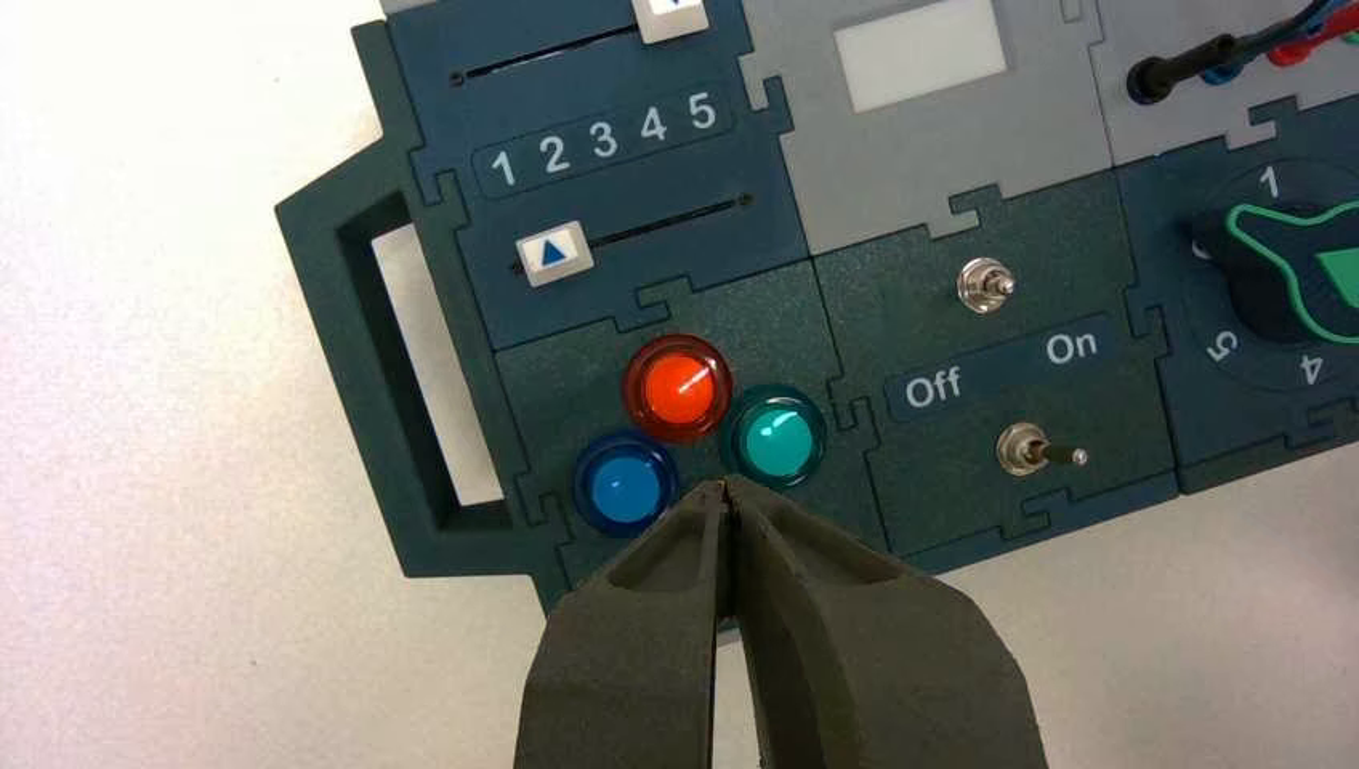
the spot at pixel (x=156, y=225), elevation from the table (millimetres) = 0
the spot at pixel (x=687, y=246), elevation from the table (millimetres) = 84
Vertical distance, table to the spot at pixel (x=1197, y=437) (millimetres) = 84
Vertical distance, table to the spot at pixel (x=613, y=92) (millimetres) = 83
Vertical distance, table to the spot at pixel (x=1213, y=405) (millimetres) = 84
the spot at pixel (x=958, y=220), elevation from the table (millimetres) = 84
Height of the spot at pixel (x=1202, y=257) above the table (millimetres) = 85
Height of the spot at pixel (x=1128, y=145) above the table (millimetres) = 84
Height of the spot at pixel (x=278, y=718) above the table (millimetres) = 0
